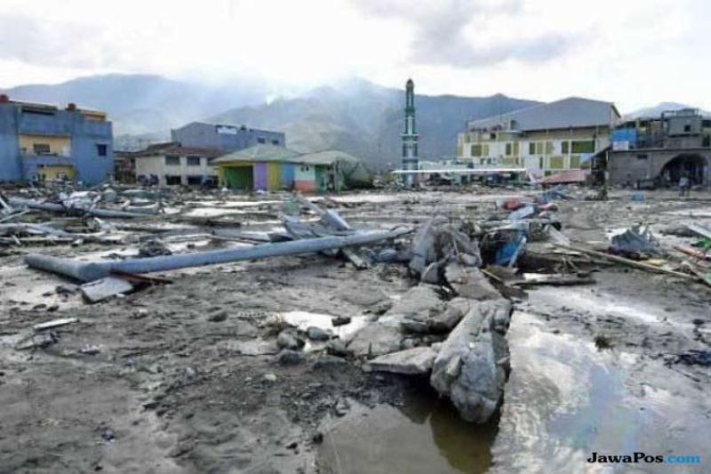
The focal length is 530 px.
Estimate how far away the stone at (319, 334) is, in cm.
577.7
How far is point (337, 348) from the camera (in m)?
5.195
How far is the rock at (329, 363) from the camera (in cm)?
490.2
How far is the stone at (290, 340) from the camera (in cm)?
543.8
